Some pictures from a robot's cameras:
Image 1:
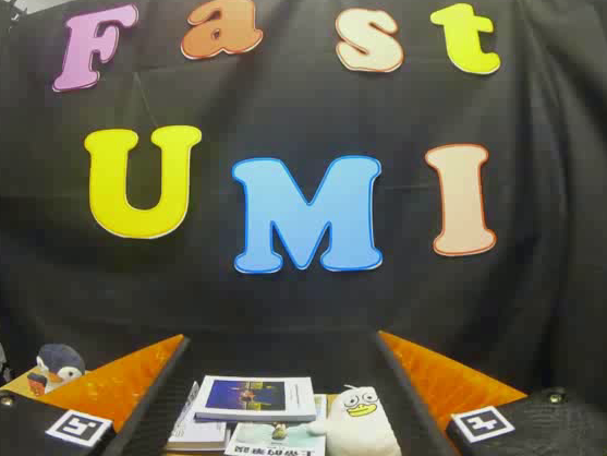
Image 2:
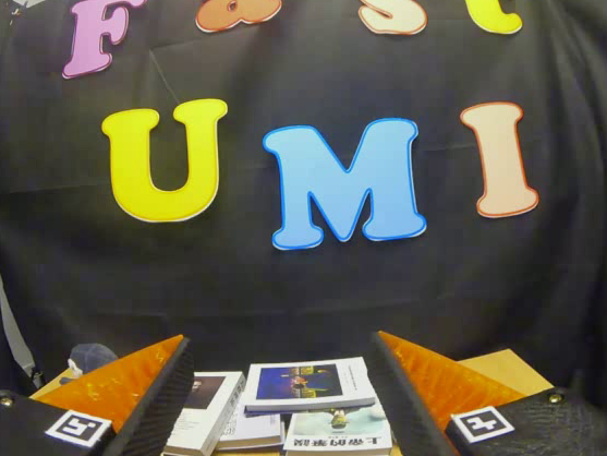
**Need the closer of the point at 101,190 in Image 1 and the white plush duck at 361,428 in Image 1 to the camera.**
the white plush duck at 361,428 in Image 1

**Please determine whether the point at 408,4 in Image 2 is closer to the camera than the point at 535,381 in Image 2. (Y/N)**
N

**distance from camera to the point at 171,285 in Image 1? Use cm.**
roughly 87.6 centimeters

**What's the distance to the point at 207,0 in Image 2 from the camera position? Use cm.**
roughly 78.0 centimeters

